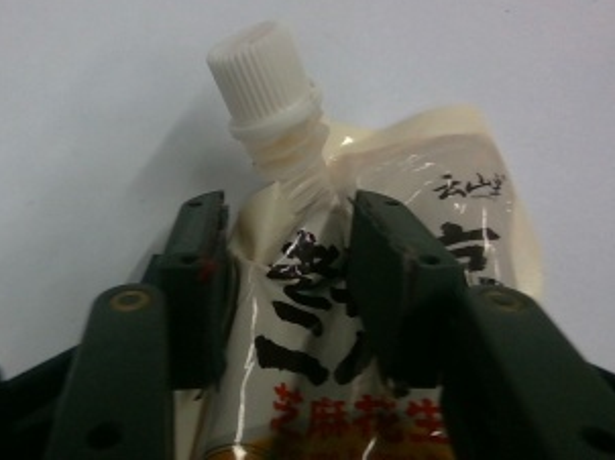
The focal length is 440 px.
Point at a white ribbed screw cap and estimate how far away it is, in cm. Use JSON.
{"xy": [271, 94], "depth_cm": 8.5}
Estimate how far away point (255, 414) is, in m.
0.074
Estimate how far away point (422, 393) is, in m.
0.073
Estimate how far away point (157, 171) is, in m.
0.120
